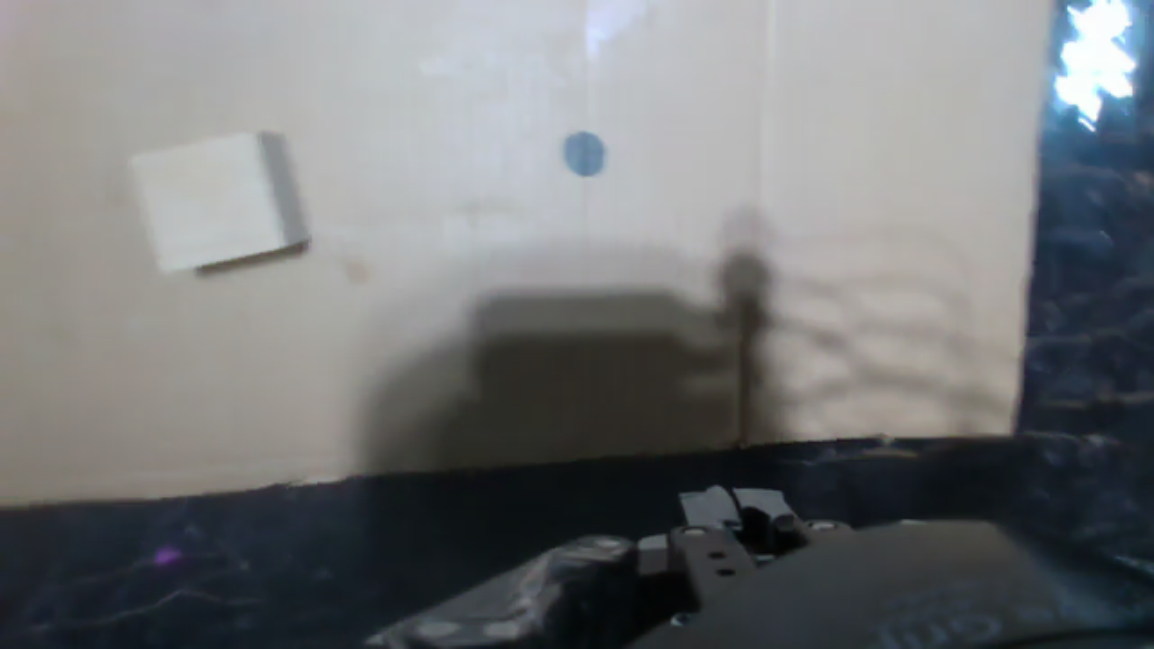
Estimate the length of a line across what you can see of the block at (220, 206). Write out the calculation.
Actual size ≈ 4.8 cm
Edge pixels: (206, 141), (233, 260)
Size in the image = √((233 - 206)² + (260 - 141)²) = 122 px
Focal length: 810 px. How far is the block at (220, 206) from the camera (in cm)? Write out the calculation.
Depth = focal length · actual size / size in the image = 810 · 4.8 / 122 = 31.9 cm
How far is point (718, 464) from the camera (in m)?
0.433
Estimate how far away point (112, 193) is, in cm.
37.5
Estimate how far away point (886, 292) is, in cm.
42.3
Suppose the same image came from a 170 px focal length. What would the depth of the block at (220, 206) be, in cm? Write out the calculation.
Depth = focal length · actual size / size in the image = 170 · 4.8 / 122 = 6.7 cm
